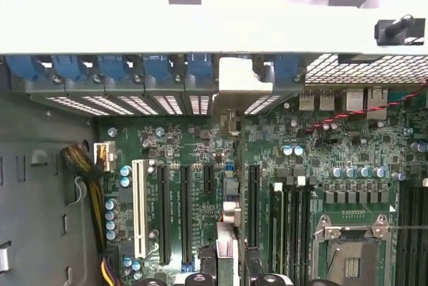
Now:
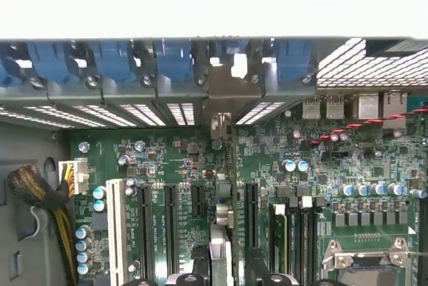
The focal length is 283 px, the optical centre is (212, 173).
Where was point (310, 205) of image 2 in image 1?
[304, 184]
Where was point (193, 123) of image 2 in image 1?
[205, 112]
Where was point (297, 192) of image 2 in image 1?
[294, 173]
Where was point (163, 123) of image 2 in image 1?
[181, 112]
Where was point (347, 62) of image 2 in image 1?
[332, 64]
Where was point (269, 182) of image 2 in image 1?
[269, 165]
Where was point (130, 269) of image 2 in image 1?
[151, 236]
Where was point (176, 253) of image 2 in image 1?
[189, 223]
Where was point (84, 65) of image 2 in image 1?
[131, 66]
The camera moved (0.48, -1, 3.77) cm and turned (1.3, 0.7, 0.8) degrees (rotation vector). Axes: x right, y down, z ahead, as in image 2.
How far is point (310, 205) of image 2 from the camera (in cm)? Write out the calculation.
Same point in image 1: (304, 184)
Lens distortion: small
Corrected for the turn = (304, 184) rotated by (-1.3, -0.7, -0.8) degrees = (300, 189)
Disparity in y = 189 − 205 = -16 px
Pixels from centre = 189 − 173 = 16 px
Depth = (focal length × move down − pixels from centre × move ahead) / disparity = (283 × (-1) − 16 × 3.77) / (-16) = (-283 − 60.32) / (-16) = -343.32 / (-16) = 21.5 cm
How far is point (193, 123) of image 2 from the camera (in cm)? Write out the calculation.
Same point in image 1: (205, 112)
Lens distortion: small
Corrected for the turn = (205, 112) rotated by (-1.3, -0.7, -0.8) degrees = (201, 119)
Disparity in x = 201 − 193 = 8 px, too small to triangulate
Depth ≈ 19.6 cm
